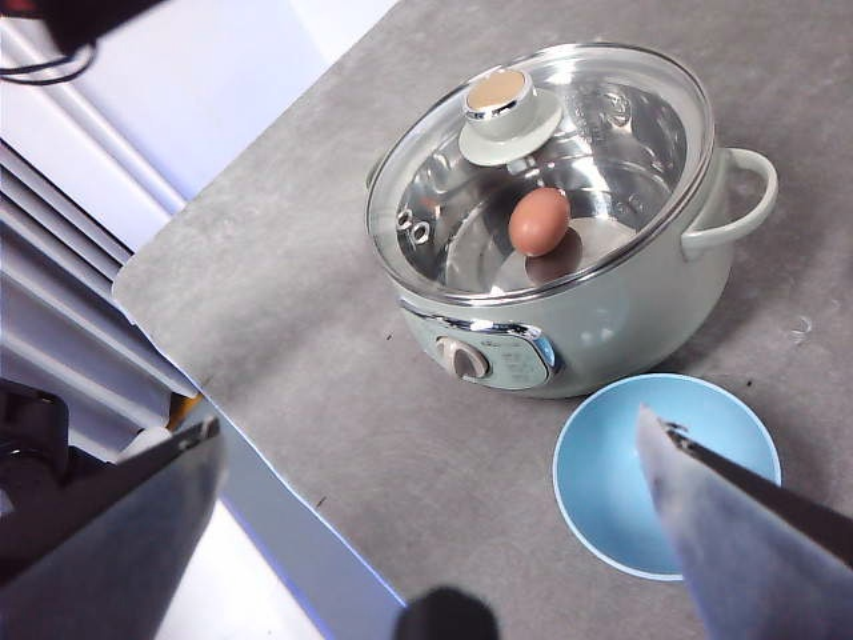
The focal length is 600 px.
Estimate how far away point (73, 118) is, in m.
1.250
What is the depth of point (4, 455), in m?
0.463
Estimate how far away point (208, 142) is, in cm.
143.5
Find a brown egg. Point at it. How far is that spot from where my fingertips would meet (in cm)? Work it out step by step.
Where the fingertips would meet: pixel (436, 434), depth ~ 13.4 cm
Brown egg: pixel (540, 214), depth ~ 44.1 cm
Forward = object depth - fingertip depth = 44.1 - 13.4 = 30.7 cm
Right of the fingertips ~ 7.6 cm
Down from the fingertips ~ -10.3 cm
Total distance = sqrt(forward**2 + right**2 + down**2) = sqrt(30.7**2 + 7.6**2 + (-10.3)**2) = 33.3 cm
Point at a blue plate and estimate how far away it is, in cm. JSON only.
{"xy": [600, 483], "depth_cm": 38.1}
